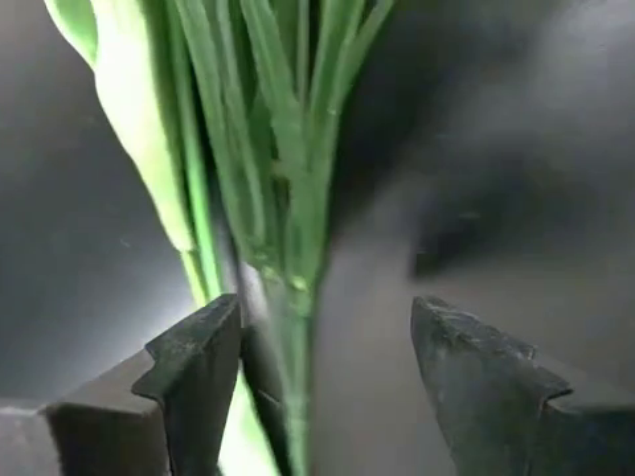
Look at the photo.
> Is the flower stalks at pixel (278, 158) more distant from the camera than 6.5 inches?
No
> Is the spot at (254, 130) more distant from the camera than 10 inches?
No
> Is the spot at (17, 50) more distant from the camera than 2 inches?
Yes
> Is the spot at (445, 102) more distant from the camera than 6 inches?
No
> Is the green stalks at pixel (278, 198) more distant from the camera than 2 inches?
Yes
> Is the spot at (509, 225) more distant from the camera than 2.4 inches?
Yes
